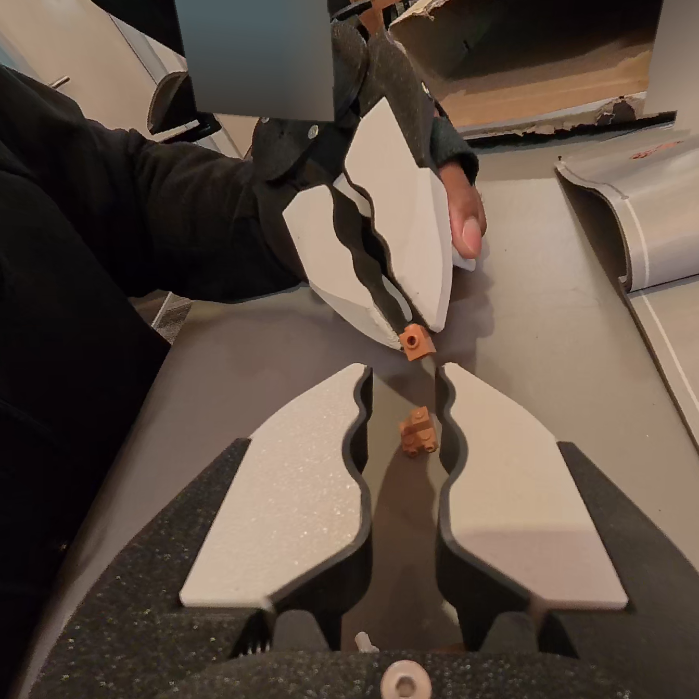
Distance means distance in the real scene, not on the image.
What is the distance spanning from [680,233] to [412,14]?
33.9 centimetres

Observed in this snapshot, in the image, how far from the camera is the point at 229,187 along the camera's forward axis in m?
0.33

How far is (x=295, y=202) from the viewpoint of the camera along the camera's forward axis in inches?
7.87

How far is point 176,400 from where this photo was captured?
306 millimetres

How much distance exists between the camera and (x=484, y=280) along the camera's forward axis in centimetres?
24.8

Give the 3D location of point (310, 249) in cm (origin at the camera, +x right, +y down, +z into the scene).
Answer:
(-1.4, -4.0, 18.6)

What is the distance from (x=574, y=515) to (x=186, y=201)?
1.112ft

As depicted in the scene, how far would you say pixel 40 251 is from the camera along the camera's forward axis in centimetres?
28.6

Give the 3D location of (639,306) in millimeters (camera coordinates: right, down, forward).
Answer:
(136, -20, 181)

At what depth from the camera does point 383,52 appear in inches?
7.06

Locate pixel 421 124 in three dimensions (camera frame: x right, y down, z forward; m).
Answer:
(0.028, -0.079, 0.158)

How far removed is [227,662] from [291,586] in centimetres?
1.4

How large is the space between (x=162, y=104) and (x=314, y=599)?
1.920 feet

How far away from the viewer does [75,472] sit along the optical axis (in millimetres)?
268

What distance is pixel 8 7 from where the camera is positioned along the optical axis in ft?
7.34

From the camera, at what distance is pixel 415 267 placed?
148 mm

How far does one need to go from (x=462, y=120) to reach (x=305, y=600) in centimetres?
43.4
